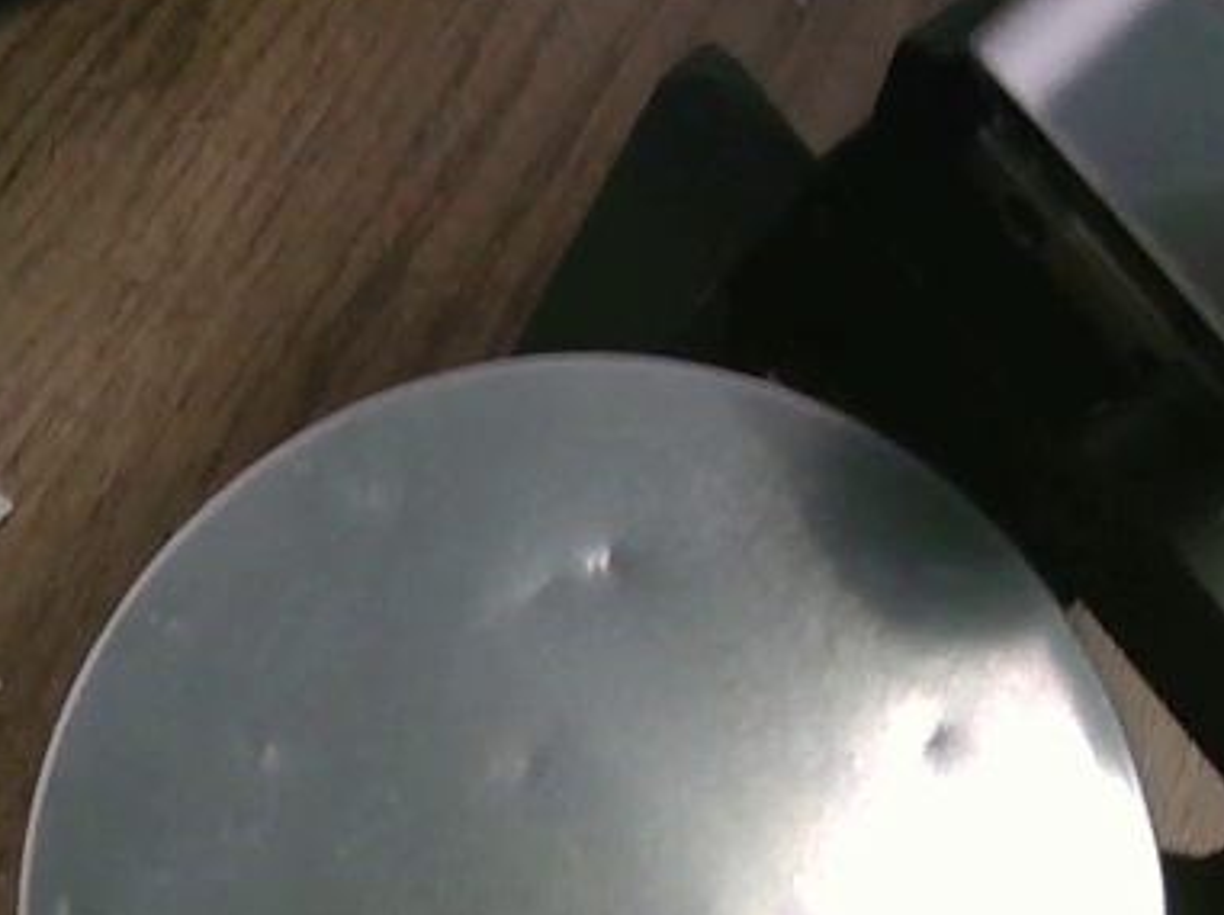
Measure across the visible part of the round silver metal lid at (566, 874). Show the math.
Actual size ~ 8.3 cm
Endpoints: (27, 874), (1158, 874)
Size in the image = 1158 - 27 = 1131 px
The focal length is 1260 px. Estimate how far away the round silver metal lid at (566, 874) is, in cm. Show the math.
Depth = focal length * actual size / size in the image = 1260 * 8.3 / 1131 = 9.2 cm
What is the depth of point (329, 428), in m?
0.10
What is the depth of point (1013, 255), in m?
0.13
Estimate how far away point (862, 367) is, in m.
0.14
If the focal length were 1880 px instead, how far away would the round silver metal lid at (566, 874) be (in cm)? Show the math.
Depth = focal length * actual size / size in the image = 1880 * 8.3 / 1131 = 13.8 cm
